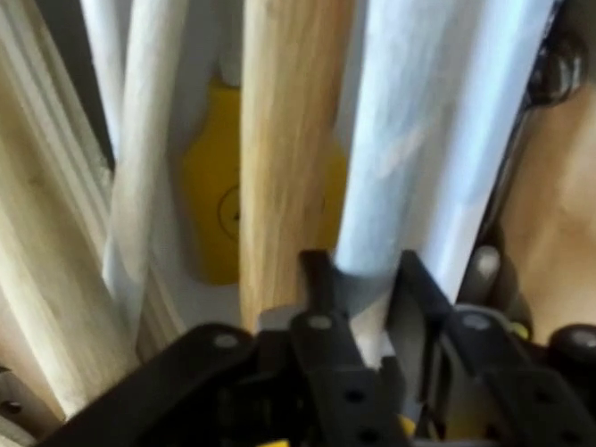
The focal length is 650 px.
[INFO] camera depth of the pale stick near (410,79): 14.9 cm.
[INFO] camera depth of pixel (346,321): 12.9 cm.
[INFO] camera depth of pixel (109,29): 13.5 cm.
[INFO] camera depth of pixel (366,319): 16.9 cm.
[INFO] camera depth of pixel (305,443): 10.9 cm.
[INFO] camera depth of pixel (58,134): 14.3 cm.
